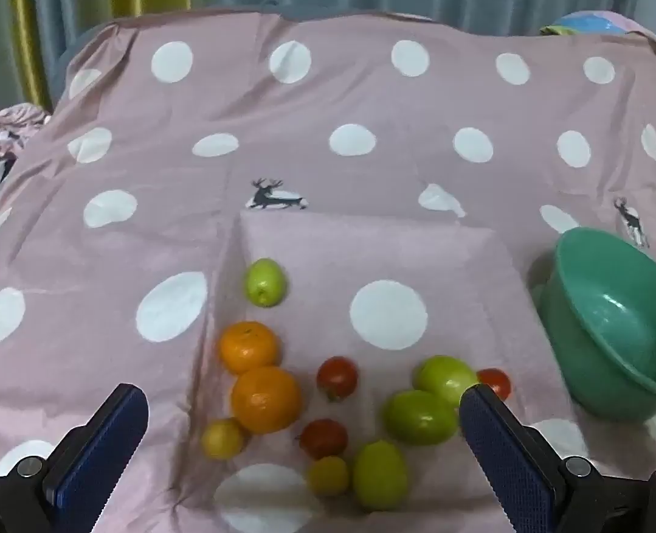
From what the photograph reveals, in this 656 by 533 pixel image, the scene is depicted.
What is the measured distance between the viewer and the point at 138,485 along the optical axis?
17.5 centimetres

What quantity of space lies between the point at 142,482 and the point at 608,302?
47.0 centimetres

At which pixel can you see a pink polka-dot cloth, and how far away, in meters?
[309, 118], 0.551 meters

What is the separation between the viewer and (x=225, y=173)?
0.46 m

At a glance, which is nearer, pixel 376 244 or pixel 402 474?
pixel 402 474

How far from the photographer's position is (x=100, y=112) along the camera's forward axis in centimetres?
48.1

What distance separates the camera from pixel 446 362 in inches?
10.09

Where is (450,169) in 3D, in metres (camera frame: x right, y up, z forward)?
(0.180, 0.142, 0.517)

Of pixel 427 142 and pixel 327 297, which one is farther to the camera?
pixel 427 142

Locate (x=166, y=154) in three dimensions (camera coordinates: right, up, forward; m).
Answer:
(-0.231, 0.165, 0.490)

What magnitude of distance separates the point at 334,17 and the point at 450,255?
444 mm

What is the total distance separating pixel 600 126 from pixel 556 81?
11.4cm

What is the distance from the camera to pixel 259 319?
1.010ft

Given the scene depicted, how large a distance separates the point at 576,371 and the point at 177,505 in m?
0.30

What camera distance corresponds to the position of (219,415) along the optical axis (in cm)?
23.9

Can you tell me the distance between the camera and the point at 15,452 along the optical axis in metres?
0.18

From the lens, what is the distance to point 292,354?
11.34 inches

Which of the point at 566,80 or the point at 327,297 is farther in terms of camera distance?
the point at 566,80

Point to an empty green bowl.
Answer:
[625,325]
